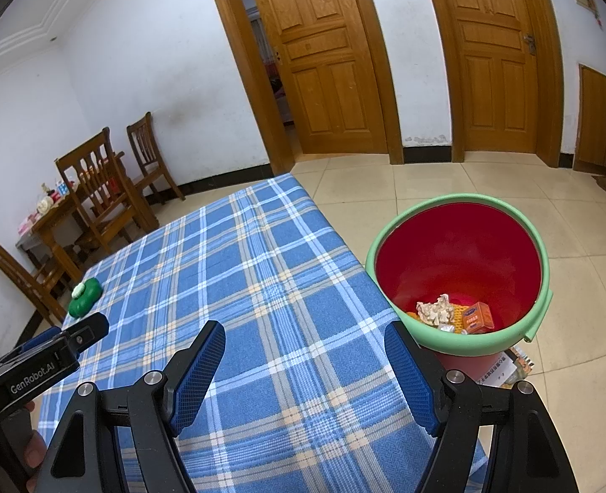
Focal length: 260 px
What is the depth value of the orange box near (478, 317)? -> 37.4 centimetres
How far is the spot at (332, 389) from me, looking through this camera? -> 17.6 centimetres
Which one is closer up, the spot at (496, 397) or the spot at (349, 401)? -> The spot at (496, 397)
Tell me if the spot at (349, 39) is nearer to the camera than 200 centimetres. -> Yes
